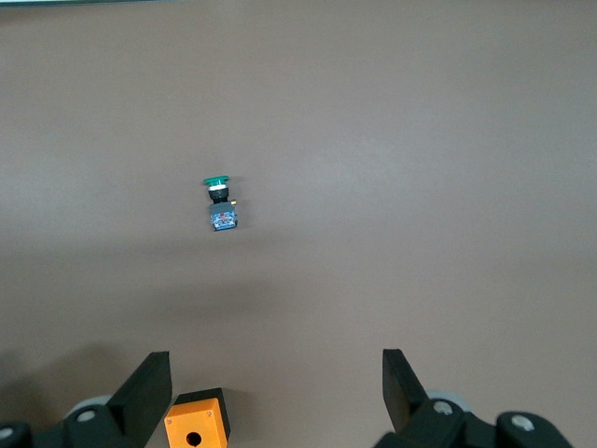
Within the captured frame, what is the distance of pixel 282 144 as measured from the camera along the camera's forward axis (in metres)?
0.547

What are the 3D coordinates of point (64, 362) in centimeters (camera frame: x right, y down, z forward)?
(-37.6, 21.8, 56.9)

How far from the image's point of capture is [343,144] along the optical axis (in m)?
0.548

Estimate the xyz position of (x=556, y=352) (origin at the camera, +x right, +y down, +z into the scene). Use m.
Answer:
(0.412, 0.204, 0.575)

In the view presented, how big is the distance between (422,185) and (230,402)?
45.8 cm

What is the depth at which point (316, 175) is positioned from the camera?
1.809 ft

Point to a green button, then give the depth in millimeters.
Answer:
[221, 203], 528 millimeters

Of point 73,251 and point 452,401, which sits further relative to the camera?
point 73,251

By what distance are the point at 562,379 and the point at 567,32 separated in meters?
0.541

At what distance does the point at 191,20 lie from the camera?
53.2 centimetres

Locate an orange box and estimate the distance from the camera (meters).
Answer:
[196, 426], 0.516 meters

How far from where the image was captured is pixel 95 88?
21.19 inches

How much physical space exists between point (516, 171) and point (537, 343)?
10.98 inches

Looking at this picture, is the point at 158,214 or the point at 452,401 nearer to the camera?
the point at 452,401

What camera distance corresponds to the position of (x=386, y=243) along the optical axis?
560 mm

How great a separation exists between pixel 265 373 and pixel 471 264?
1.210 ft

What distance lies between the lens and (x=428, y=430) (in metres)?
0.094

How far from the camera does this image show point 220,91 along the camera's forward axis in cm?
54.0
